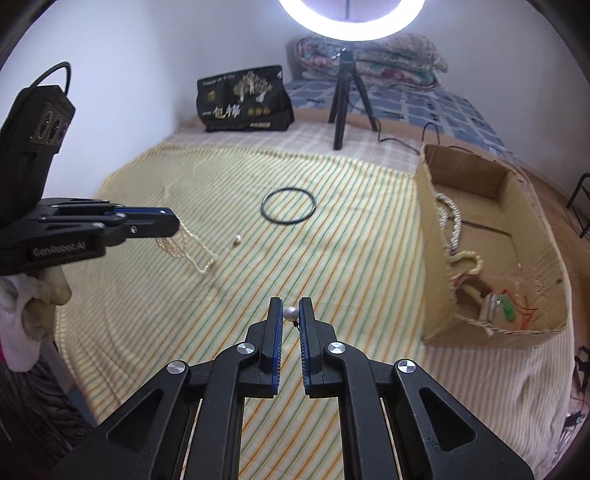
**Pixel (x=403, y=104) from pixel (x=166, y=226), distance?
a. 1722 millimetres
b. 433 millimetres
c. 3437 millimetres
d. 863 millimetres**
d

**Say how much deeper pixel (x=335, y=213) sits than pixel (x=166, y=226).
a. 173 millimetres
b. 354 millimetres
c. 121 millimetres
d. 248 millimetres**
c

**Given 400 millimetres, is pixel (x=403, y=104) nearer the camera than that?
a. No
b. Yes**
a

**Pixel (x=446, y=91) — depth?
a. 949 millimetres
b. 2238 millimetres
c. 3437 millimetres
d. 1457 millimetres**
a

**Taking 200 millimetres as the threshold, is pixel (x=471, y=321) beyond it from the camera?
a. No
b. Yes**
a

